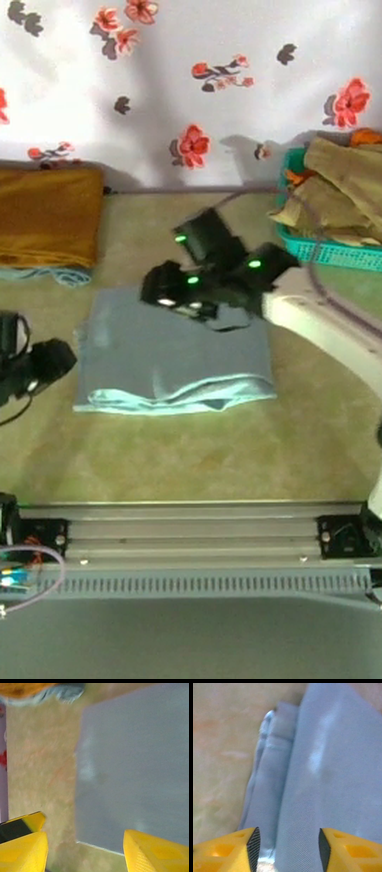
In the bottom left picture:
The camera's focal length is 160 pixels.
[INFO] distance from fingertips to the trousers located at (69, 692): 0.32 meters
